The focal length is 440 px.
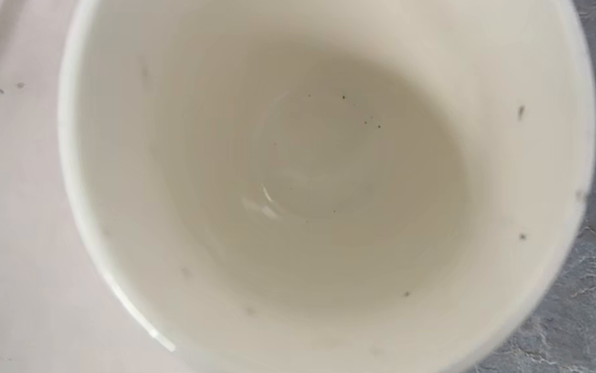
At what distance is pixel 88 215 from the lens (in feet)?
0.217

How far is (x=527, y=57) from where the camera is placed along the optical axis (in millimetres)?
73

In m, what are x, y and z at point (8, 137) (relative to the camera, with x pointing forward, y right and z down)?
(0.263, -0.156, -0.026)

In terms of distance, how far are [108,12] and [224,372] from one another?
0.051 meters

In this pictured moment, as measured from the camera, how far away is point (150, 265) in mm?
72

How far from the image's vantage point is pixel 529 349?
0.646 feet

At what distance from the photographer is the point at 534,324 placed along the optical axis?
0.649ft

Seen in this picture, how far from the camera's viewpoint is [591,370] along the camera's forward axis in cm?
19.0

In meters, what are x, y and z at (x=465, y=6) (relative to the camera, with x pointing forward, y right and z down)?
(0.080, 0.032, -0.032)

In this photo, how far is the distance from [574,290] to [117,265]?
20.4cm

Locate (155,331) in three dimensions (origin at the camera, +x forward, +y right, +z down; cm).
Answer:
(6.4, -1.9, 1.8)

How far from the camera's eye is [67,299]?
0.240 meters

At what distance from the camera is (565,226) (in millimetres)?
65

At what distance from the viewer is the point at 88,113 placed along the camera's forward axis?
68mm
